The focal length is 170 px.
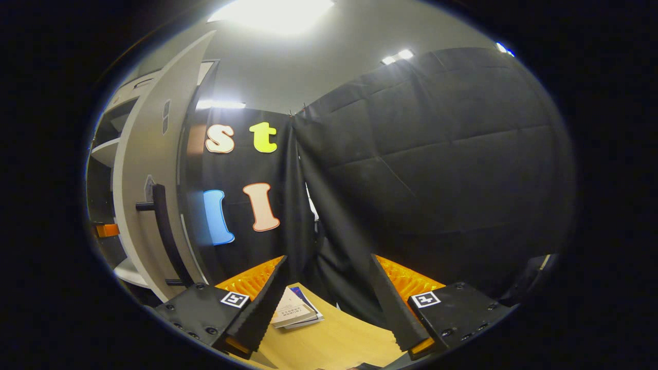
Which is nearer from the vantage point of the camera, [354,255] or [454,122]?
[454,122]

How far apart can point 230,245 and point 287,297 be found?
41.5cm

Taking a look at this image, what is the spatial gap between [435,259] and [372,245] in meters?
0.301

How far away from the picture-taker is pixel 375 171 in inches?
25.54

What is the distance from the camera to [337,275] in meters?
0.869

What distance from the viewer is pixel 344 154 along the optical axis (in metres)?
0.760

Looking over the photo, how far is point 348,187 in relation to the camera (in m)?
0.761

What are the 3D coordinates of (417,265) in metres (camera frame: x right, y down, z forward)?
(0.351, 0.355, 0.523)

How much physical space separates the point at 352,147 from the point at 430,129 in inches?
14.37

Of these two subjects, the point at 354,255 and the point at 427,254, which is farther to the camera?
the point at 354,255

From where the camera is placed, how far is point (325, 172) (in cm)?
88.0

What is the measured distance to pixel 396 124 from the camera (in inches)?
22.19

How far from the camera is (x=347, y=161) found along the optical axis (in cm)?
75.0

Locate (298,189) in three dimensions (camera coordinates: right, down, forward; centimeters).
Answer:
(-20.3, 1.2, 101.5)

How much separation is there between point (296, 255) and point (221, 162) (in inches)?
30.01

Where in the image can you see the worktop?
[339, 341]

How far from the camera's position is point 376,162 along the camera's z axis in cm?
64.2

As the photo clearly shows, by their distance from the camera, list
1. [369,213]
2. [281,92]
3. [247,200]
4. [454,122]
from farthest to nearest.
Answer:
[281,92] → [247,200] → [369,213] → [454,122]
